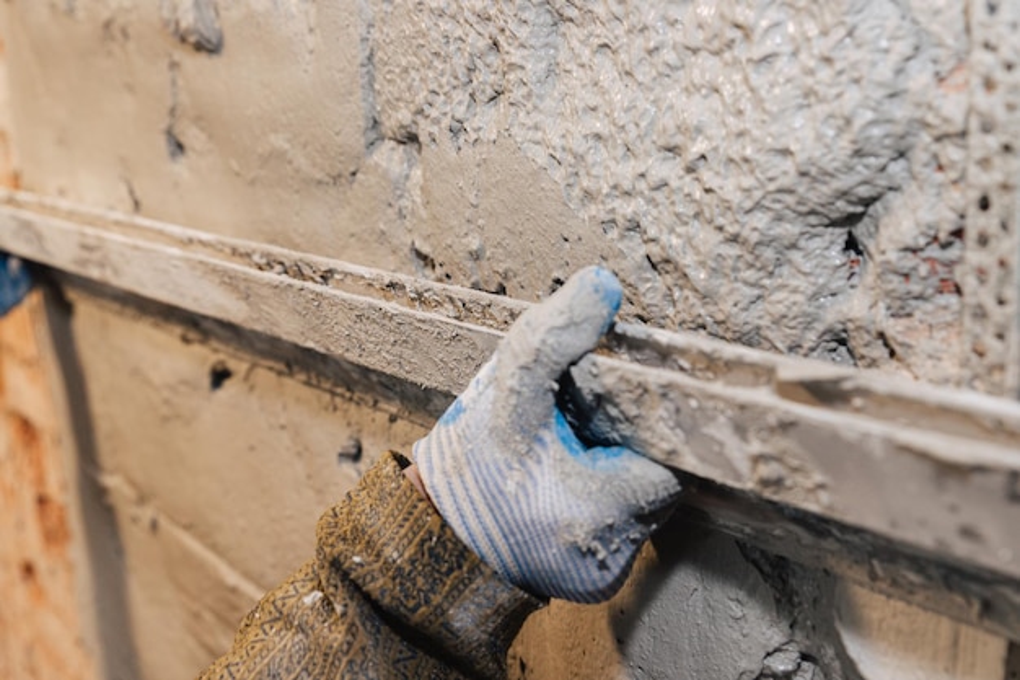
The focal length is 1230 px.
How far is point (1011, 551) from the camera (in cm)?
42.4
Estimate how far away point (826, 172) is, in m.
0.497
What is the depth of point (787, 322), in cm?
52.8
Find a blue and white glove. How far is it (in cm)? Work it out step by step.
Pixel: (545, 460)
Opposite edges: (531, 310), (561, 597)
Size in pixels = √((561 - 531)² + (597 - 310)²) = 289 px
Real size ≈ 12.5 cm
Distance from the camera = focal length × real size / size in pixels = 1230 × 12.5 / 289 = 53.2 cm
